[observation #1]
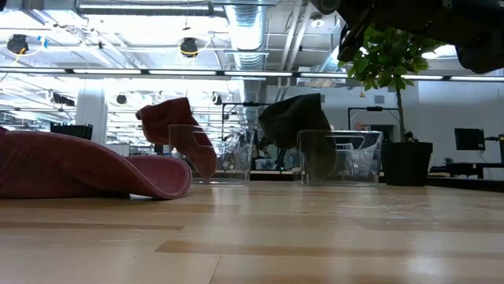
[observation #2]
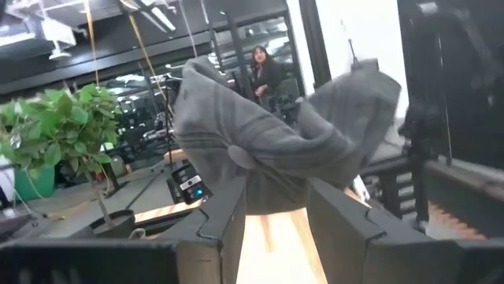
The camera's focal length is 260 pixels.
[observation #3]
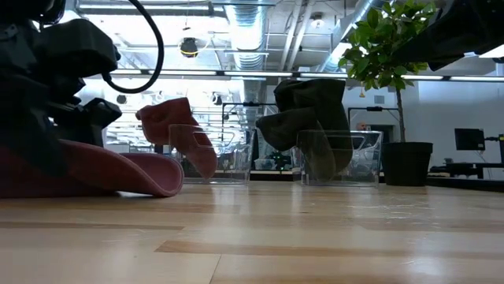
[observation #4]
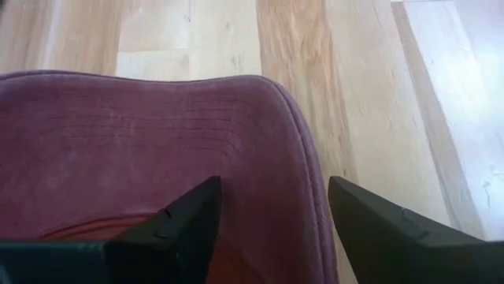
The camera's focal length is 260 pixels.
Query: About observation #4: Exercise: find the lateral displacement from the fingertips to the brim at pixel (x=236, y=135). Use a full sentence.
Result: Taken left-right from the claw, the brim at pixel (x=236, y=135) is located 19 mm to the left.
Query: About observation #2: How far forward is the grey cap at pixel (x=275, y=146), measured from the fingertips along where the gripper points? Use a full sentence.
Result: The fingertips would draw level with the grey cap at pixel (x=275, y=146) after a forward move of 42 mm.
